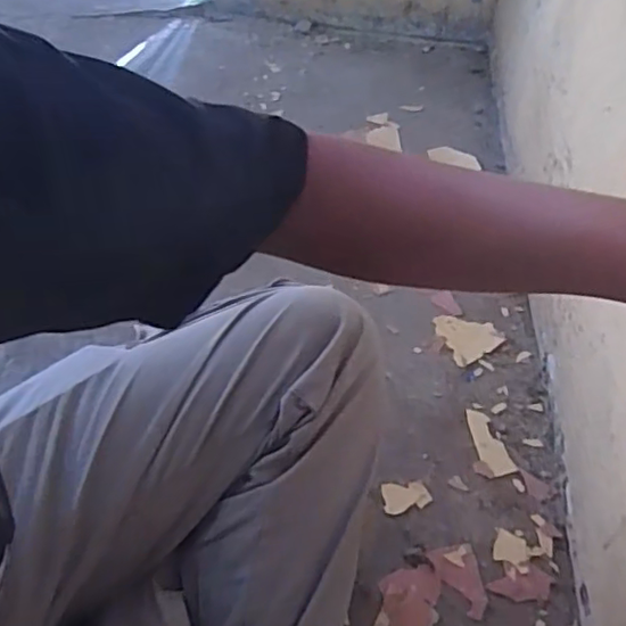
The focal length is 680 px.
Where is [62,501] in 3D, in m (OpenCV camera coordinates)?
(-0.191, 0.142, 0.532)

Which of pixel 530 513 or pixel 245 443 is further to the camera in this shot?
pixel 530 513

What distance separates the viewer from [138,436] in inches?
21.89

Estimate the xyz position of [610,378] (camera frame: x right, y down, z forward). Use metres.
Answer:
(0.284, 0.061, 0.650)

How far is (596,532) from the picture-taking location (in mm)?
657

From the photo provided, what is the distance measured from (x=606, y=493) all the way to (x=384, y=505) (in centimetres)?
22.6

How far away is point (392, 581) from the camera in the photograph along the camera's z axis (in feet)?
2.29

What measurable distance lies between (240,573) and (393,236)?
316mm

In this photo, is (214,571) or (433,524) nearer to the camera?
(214,571)

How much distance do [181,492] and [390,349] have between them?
39.8cm

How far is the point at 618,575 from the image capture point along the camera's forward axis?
1.959ft

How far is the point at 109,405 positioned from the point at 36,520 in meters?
0.10

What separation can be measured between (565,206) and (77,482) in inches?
16.33

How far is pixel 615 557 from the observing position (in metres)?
0.61

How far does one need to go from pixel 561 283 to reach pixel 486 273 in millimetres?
39

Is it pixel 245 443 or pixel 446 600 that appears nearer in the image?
pixel 245 443

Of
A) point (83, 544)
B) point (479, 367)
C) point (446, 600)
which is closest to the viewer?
point (83, 544)

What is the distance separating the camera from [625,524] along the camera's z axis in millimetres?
590

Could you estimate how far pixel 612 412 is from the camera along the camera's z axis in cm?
63.8

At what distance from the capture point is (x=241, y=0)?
1.40m

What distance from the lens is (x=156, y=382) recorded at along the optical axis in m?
0.58

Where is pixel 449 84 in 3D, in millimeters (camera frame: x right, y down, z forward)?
(288, -485, 1402)

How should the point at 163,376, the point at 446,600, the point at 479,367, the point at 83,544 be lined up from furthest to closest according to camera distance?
the point at 479,367
the point at 446,600
the point at 163,376
the point at 83,544
